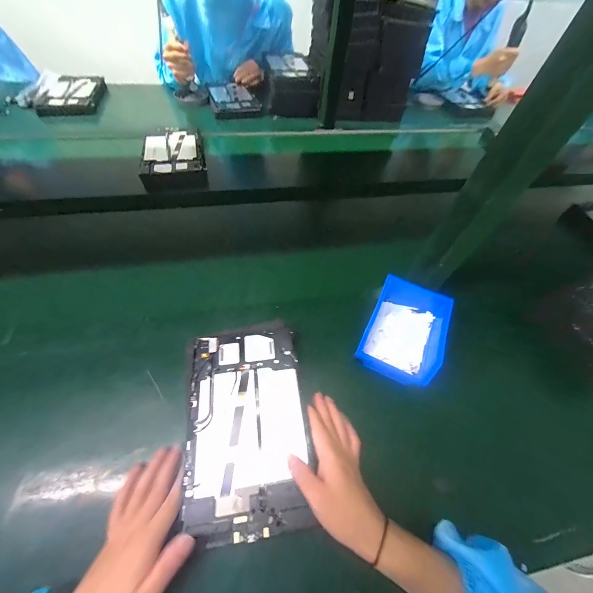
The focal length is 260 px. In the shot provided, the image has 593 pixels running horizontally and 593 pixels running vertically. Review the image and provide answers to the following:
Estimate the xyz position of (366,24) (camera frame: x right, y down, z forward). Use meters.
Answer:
(0.195, -0.763, 0.724)

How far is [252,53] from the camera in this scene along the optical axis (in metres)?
0.986

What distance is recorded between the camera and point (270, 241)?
33.24 inches

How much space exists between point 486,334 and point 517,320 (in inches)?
2.20

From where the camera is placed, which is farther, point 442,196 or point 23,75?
point 23,75

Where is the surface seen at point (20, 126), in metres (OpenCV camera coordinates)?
(-0.915, -0.563, 0.856)

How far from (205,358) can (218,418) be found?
0.085 m

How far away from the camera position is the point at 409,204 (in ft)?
2.397

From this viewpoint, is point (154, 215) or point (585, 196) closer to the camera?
point (154, 215)

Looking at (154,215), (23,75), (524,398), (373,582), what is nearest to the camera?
(373,582)

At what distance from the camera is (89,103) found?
2.689 feet

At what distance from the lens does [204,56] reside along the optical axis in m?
0.935

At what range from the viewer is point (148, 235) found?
26.06 inches

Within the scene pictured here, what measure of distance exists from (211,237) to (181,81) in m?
0.538

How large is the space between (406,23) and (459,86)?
0.403 meters

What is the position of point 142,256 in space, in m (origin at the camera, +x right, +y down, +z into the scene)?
(-0.400, -0.105, 0.672)

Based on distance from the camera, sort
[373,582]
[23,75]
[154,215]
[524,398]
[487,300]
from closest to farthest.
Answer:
[373,582], [524,398], [487,300], [154,215], [23,75]

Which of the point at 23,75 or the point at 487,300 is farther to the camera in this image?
the point at 23,75

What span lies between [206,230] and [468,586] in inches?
31.83

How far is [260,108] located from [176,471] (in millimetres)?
1012

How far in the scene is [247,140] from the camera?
3.529ft

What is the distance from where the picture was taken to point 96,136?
838 millimetres

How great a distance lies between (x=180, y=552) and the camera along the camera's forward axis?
24.1 cm
